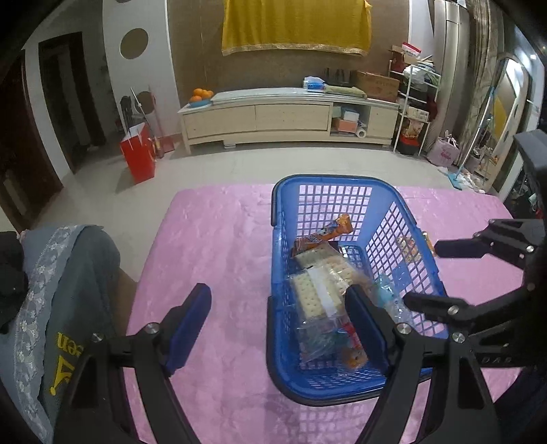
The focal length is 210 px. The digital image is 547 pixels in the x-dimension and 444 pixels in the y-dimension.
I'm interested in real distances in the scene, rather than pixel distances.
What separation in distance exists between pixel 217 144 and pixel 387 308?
170.6 cm

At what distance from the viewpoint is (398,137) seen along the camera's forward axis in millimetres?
1424

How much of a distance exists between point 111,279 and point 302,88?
5.690ft

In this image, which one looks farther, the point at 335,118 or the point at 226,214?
the point at 335,118

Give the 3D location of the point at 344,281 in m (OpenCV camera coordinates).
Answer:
(0.085, 0.067, 0.247)

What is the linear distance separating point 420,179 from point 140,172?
2.062 metres

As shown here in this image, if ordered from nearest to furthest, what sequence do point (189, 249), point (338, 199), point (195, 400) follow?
point (195, 400) < point (338, 199) < point (189, 249)

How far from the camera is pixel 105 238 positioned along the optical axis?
46.0cm

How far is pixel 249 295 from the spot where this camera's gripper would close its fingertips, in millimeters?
187

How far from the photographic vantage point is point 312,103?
1278mm

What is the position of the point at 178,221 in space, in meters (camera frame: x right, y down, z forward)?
(-0.208, -0.016, 0.409)

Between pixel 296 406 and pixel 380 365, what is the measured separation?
21.2cm

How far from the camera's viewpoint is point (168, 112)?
1499 millimetres

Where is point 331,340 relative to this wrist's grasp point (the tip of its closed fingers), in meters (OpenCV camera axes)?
(0.060, 0.087, 0.069)

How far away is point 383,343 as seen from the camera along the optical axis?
0.213 feet

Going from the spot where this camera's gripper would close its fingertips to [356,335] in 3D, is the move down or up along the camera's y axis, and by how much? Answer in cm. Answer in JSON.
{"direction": "down", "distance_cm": 7.8}

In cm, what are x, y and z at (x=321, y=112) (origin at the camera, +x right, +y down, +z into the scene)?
(32.5, -84.4, 133.3)

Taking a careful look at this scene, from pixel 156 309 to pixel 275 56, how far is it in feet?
5.890

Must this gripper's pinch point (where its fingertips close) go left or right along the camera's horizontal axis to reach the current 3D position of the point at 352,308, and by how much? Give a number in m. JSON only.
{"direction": "right", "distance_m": 0.040}

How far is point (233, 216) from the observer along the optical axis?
16.23 inches

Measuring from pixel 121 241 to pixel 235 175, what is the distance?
0.811 m

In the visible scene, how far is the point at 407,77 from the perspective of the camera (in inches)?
41.33

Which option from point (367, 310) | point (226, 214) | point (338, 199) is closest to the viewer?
point (367, 310)

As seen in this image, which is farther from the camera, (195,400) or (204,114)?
(204,114)

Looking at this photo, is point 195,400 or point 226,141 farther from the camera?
point 226,141

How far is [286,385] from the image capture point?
0.119 meters

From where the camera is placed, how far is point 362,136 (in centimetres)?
147.5
